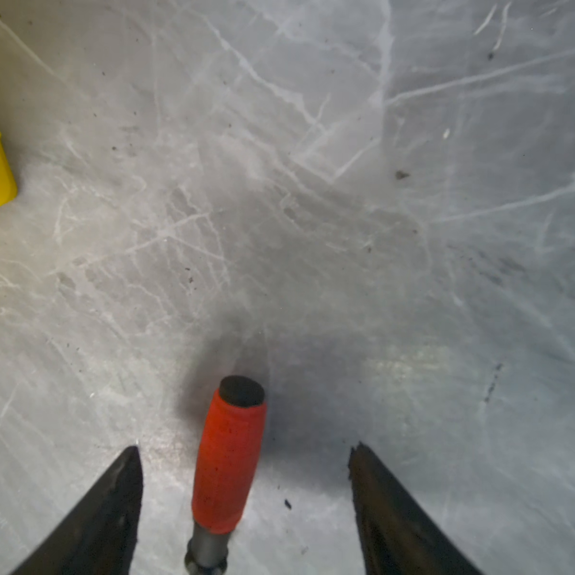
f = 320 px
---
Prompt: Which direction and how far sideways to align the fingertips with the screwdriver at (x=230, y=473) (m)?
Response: 0.004 m left

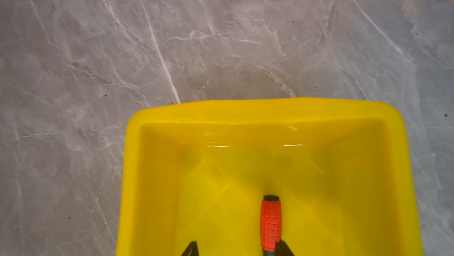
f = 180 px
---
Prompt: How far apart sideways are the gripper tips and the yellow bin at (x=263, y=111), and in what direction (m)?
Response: 0.019 m right

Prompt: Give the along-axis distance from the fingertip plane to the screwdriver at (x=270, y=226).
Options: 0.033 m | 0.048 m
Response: 0.048 m

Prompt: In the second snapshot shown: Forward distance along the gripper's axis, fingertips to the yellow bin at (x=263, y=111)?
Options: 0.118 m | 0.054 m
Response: 0.054 m

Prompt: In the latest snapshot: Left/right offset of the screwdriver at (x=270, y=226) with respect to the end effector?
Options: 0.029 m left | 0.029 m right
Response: 0.029 m right

